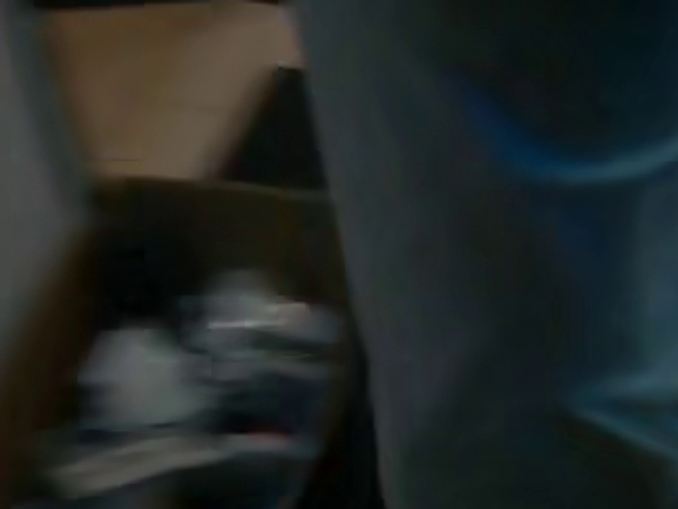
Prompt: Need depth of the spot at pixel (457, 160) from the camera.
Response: Maybe 1.8 inches.

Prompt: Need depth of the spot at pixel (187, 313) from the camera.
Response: Maybe 30.8 inches.

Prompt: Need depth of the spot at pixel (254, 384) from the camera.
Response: Maybe 28.0 inches.

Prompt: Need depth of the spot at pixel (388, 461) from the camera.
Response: Maybe 2.4 inches.

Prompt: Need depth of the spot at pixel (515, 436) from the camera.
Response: Maybe 2.1 inches.

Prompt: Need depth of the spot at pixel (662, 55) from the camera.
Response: Maybe 1.6 inches.

